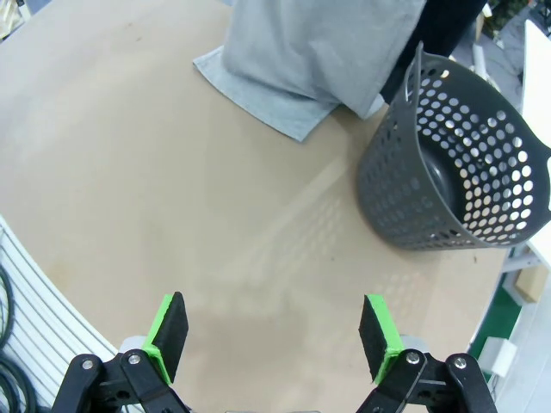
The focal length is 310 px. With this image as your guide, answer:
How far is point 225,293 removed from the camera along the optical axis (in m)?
0.41

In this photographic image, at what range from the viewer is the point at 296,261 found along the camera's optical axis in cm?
43.2

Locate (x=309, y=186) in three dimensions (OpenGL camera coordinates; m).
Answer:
(0.049, 0.043, -0.464)

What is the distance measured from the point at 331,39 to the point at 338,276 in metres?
0.33

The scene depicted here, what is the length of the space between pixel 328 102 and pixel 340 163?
11.2cm

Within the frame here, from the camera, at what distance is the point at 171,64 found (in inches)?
19.10

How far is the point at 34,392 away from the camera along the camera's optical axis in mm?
315

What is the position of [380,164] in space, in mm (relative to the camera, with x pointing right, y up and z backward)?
(126, 61, -363)

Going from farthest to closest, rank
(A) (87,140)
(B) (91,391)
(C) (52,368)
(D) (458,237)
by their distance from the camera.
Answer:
(A) (87,140), (C) (52,368), (D) (458,237), (B) (91,391)

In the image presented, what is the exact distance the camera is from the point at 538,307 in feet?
3.63

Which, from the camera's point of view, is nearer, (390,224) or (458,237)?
(458,237)

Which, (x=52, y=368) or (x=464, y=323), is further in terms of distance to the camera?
(x=464, y=323)

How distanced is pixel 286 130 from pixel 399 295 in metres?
0.31

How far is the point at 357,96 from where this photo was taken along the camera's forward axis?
43.3 cm

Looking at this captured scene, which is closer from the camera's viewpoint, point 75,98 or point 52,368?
point 52,368

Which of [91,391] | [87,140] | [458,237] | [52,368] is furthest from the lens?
[87,140]

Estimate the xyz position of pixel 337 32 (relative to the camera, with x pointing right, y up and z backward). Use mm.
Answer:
(81, 242, -360)

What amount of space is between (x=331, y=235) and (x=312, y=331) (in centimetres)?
14.1

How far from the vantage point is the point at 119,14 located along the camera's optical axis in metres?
0.51

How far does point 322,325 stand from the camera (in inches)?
16.36

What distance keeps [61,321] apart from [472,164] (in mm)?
670

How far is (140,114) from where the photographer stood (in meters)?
0.45

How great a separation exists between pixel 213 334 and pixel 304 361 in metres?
0.13
